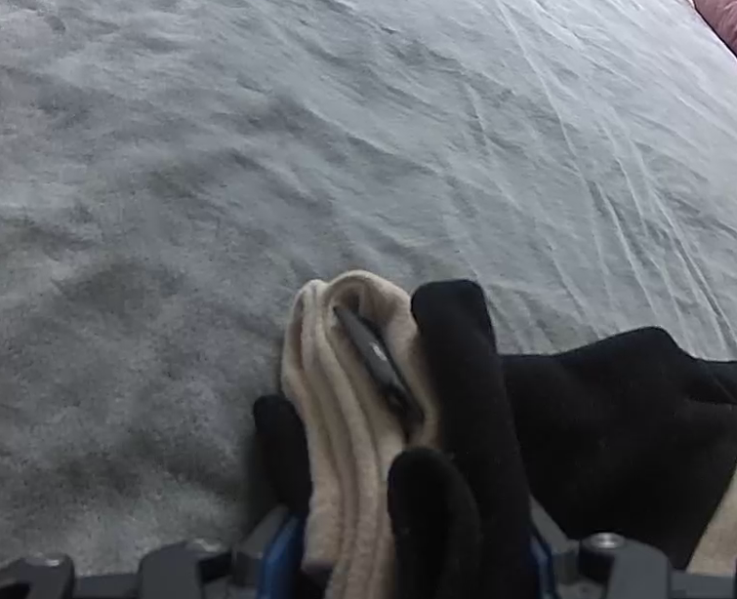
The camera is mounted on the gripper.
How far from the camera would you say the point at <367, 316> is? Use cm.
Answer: The depth is 16.4 centimeters.
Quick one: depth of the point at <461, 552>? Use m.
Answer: It's 0.116 meters away.
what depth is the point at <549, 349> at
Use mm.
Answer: Roughly 255 millimeters from the viewpoint.
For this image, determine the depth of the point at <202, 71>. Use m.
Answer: Somewhere near 0.263 meters.
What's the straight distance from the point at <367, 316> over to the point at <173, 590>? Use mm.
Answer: Estimated: 89 millimeters.
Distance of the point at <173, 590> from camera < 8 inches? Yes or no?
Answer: yes
